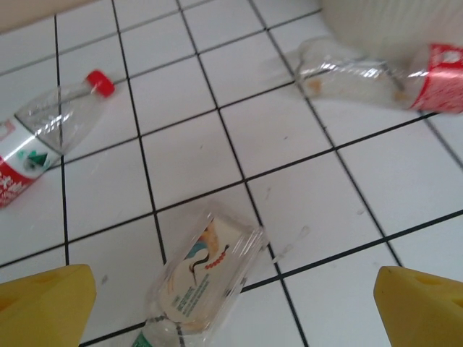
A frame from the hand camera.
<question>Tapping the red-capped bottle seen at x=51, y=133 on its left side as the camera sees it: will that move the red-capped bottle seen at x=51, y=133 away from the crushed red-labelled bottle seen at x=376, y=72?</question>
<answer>no</answer>
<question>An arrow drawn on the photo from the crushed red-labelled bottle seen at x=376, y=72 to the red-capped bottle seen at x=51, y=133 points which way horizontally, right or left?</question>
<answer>left</answer>
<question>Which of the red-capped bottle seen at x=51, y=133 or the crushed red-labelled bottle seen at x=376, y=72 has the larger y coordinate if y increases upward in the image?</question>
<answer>the crushed red-labelled bottle</answer>
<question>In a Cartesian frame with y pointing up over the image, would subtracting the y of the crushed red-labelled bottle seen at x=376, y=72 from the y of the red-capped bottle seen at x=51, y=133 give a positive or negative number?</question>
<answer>negative</answer>
